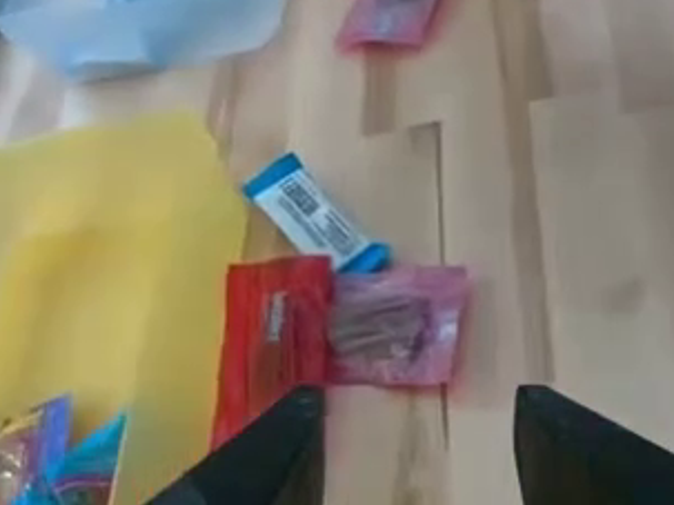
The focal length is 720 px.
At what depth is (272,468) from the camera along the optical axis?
7.6 cm

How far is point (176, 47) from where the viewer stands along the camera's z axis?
1.523 ft

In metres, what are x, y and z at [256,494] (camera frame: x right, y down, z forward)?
(-0.008, 0.024, 0.070)

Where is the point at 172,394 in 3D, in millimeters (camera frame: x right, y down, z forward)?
(-66, 57, 288)

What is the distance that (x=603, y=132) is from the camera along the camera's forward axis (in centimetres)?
32.8

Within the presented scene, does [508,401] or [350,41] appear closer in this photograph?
[508,401]

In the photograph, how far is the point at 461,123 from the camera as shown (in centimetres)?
36.3

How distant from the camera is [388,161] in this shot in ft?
1.204

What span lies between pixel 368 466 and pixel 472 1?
26.3 cm

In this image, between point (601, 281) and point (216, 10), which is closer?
point (601, 281)

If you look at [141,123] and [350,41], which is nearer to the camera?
[141,123]

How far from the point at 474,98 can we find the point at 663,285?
0.139 metres

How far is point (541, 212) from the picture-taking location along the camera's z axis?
31.9cm

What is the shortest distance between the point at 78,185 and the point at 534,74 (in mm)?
248

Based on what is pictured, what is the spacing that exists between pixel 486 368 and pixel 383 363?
4.3 centimetres

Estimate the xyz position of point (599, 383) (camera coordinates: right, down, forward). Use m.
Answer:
(0.100, 0.050, 0.270)

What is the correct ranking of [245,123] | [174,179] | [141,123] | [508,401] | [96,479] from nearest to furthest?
[508,401]
[96,479]
[141,123]
[174,179]
[245,123]

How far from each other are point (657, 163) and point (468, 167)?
3.31 inches

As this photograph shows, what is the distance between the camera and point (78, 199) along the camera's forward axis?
16.15 inches

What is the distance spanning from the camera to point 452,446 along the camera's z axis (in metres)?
0.278

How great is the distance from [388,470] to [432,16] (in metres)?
0.254

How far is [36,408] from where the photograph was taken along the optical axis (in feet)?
1.138

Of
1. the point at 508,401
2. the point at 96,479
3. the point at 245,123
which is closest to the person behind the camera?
the point at 508,401
